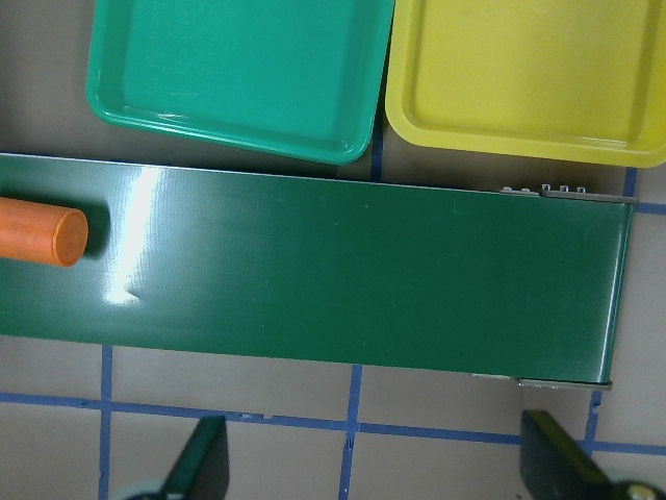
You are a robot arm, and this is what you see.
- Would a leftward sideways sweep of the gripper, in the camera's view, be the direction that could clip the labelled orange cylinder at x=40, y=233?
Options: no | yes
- yes
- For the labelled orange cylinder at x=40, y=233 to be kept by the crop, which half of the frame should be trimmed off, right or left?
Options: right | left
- right
